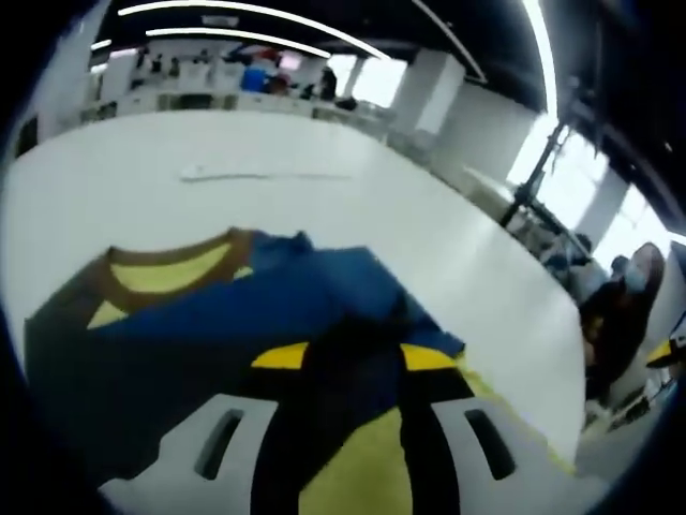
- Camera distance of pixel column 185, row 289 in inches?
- 4.8 in
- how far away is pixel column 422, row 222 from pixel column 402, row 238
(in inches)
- 3.5 in
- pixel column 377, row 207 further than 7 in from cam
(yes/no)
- yes
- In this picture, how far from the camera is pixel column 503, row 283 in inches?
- 11.8 in
